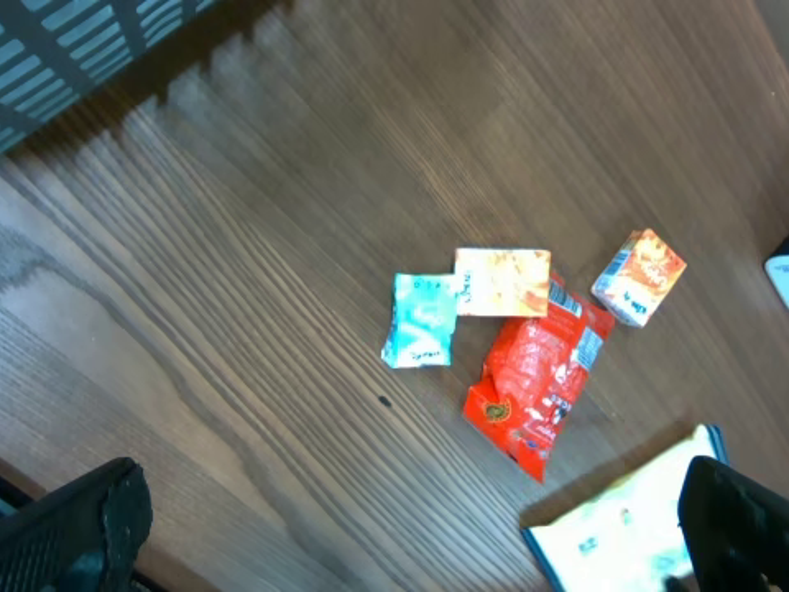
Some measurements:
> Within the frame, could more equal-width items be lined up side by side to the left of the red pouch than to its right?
Yes
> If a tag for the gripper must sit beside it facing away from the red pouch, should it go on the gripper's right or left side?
Left
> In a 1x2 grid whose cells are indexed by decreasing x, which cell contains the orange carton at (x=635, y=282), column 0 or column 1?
Column 0
